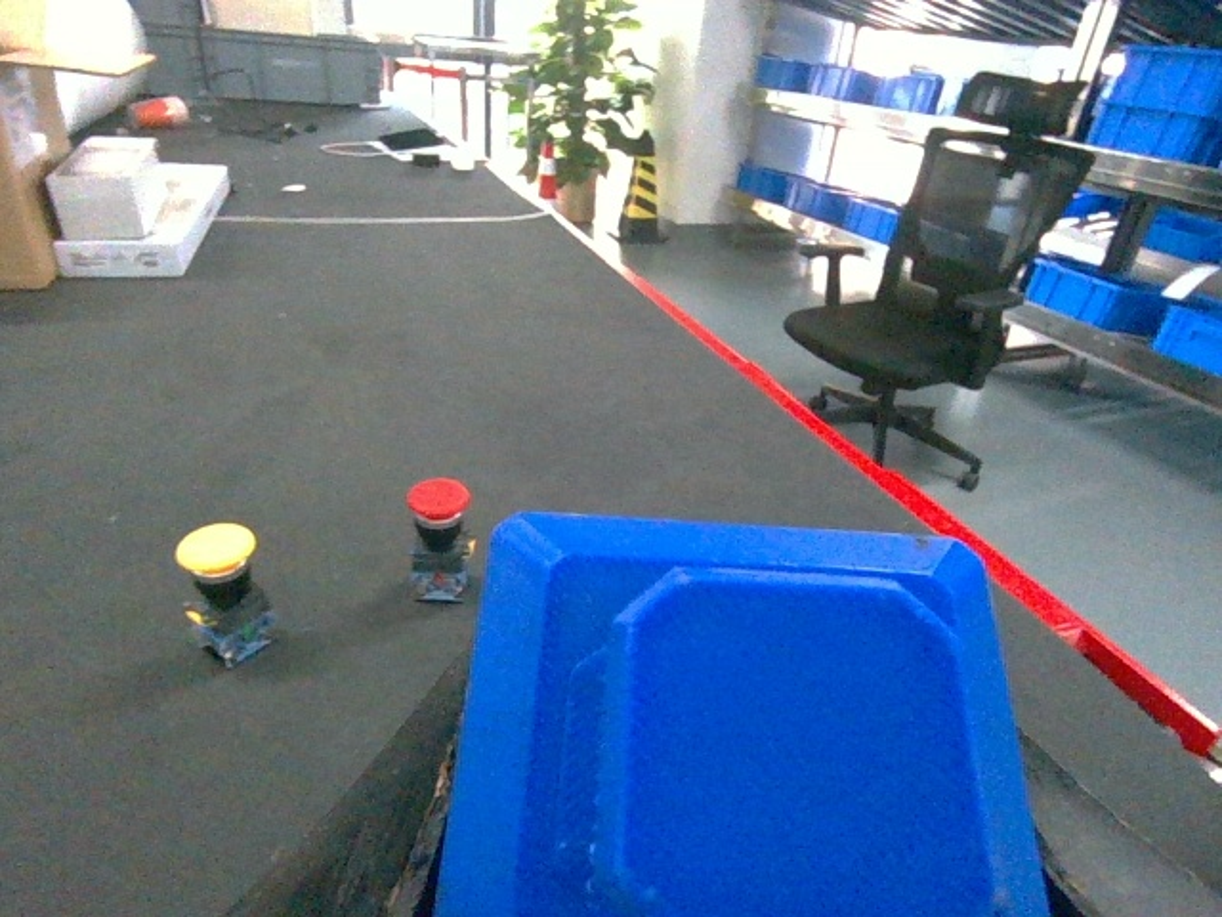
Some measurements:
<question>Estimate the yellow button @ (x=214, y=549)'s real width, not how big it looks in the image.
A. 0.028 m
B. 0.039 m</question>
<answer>B</answer>
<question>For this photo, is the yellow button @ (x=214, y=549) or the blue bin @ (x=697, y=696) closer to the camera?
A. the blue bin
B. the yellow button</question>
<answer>A</answer>
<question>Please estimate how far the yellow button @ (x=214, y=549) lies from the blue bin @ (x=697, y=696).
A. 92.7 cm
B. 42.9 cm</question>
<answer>B</answer>
